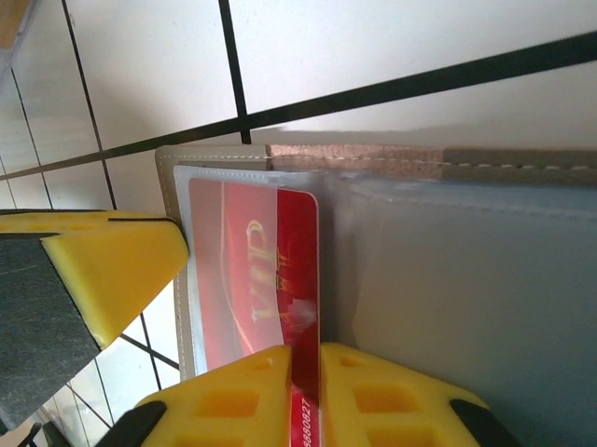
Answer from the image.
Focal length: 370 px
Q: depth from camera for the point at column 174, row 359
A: roughly 17.1 cm
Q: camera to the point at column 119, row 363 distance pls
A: roughly 22.6 cm
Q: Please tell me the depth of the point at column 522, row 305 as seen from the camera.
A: roughly 6.2 cm
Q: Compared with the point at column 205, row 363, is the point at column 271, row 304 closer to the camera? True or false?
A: true
